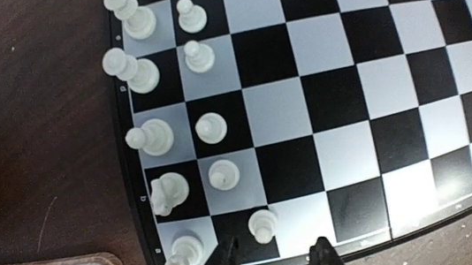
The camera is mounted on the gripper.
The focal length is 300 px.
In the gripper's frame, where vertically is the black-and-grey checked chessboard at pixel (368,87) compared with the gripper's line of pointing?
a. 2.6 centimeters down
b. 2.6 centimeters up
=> b
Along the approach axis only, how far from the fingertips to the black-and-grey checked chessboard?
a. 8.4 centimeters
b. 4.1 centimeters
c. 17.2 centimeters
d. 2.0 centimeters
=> a
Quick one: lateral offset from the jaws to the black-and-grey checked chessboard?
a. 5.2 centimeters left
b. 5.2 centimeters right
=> b
